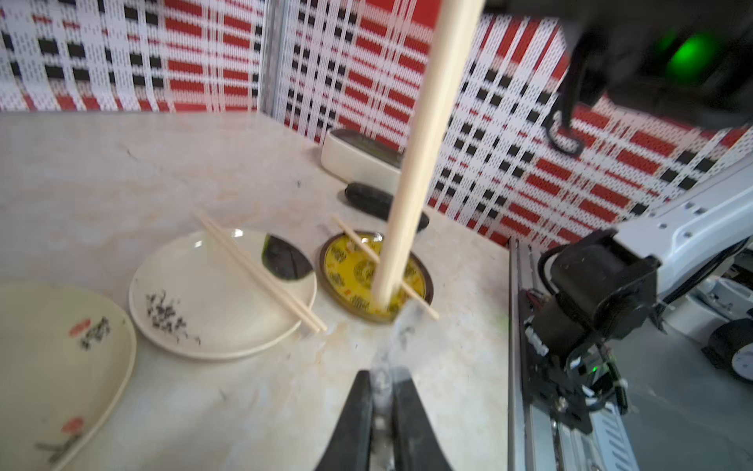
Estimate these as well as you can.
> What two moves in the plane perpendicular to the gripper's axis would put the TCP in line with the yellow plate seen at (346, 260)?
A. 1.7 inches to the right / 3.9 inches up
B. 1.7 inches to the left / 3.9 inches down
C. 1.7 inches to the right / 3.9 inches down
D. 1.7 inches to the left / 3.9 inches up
B. 1.7 inches to the left / 3.9 inches down
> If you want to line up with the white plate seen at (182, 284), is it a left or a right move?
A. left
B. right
A. left
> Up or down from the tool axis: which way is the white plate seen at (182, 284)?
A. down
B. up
A. down
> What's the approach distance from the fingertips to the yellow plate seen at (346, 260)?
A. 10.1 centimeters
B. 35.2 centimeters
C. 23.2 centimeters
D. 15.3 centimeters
C. 23.2 centimeters
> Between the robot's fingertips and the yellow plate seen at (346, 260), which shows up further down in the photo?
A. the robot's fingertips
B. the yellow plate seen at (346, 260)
A. the robot's fingertips
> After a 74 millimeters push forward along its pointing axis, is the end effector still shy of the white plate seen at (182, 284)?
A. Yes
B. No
A. Yes
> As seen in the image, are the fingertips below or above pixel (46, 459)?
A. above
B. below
A. above
